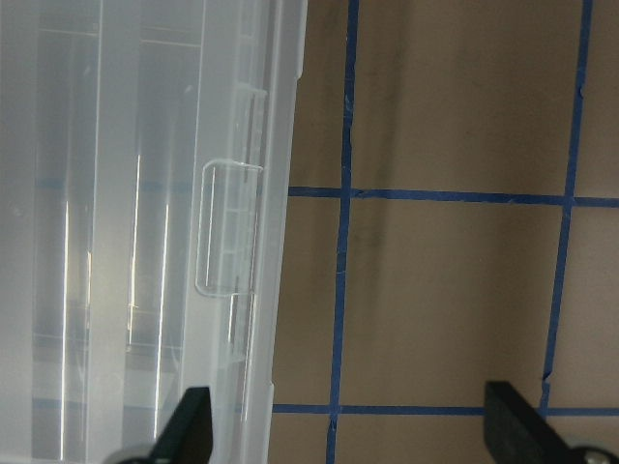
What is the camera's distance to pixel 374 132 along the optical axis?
0.457 metres

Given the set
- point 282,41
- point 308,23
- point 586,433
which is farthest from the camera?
point 586,433

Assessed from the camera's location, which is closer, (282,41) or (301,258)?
(282,41)

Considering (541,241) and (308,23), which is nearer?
(308,23)

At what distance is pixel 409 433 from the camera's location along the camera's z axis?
1.658 feet

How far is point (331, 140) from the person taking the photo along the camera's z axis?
1.496 feet

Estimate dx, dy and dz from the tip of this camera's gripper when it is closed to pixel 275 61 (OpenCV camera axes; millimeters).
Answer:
(-36, -170, 137)

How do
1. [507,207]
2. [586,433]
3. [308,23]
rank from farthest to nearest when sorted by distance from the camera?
[586,433] > [507,207] > [308,23]

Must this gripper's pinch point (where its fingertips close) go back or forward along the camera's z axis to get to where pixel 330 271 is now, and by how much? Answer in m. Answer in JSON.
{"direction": "forward", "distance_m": 0.315}

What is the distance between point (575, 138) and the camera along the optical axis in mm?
466

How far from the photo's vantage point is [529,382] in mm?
503

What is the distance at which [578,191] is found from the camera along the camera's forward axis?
1.557 ft

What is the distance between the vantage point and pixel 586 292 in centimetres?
49.1

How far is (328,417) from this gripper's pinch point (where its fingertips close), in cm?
36.9

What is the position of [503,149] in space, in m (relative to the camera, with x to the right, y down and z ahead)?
(0.198, -0.086, 0.465)

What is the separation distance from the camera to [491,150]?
464mm

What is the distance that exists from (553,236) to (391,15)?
0.935 feet

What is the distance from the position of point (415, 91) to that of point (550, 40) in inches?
5.75

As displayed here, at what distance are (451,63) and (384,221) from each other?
17.2 cm

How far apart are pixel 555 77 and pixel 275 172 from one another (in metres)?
0.333

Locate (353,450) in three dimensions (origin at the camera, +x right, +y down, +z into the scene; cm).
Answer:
(4.7, 24.6, 50.5)

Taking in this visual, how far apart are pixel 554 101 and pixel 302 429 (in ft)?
1.443

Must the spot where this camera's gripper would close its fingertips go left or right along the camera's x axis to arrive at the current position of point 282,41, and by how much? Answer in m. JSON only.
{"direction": "left", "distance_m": 0.030}

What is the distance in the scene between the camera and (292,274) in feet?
1.554

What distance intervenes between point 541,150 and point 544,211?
2.52 inches

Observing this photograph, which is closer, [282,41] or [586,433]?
[282,41]

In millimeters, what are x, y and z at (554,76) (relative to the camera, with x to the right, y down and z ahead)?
(247, -158, 456)
